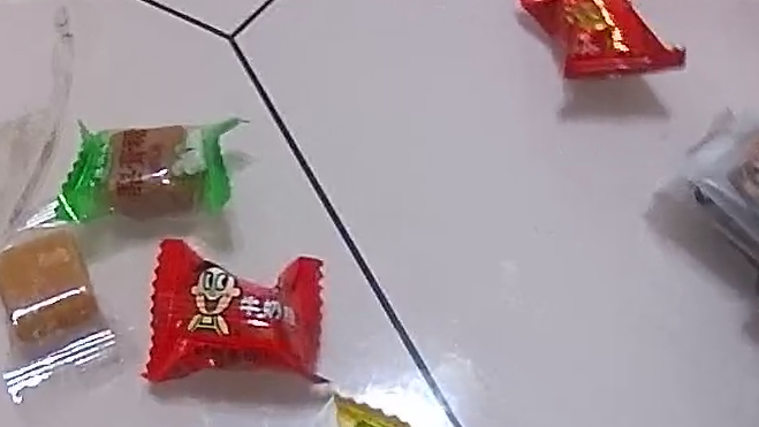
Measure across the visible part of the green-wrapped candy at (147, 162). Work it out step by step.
Physical size ~ 2.2 cm
Edge pixels: (146, 129), (150, 217)
Size in the image = sqrt((150 - 146)**2 + (217 - 129)**2) = 88 px
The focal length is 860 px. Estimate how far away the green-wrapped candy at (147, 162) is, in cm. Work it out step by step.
Depth = focal length * physical size / size in the image = 860 * 2.2 / 88 = 21.5 cm
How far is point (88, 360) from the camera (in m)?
0.191
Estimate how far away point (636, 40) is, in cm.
22.2
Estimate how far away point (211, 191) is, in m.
0.198
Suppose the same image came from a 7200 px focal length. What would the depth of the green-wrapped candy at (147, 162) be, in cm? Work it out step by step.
Depth = focal length * physical size / size in the image = 7200 * 2.2 / 88 = 180.0 cm
